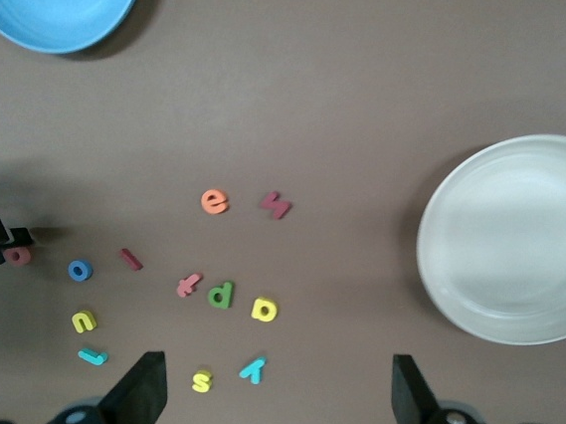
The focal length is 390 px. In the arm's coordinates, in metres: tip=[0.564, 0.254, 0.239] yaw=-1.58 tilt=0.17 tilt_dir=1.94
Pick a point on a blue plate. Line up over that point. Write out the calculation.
Blue plate: pixel (50, 17)
Where the gripper would land: (331, 238)
Offset right in the image ≈ -0.289 m
Offset up in the image ≈ 0.230 m
Image right, in the arm's axes = (cos(yaw), sin(yaw)) = (cos(-1.58), sin(-1.58)) = (-0.009, -1.000)
Image up, in the arm's axes = (-sin(yaw), cos(yaw)) = (1.000, -0.009)
Move = offset right × image right + offset up × image up = -0.289 × (-0.009, -1.000) + 0.230 × (1.000, -0.009) = (0.233, 0.287) m
Target = tip + move = (0.564, 0.254) + (0.233, 0.287) = (0.797, 0.541) m
Length of the move = √(0.233² + 0.287²) = 0.370 m
Lined up before moving (within 0.02 m)? 0.370 ≥ 0.02, so no
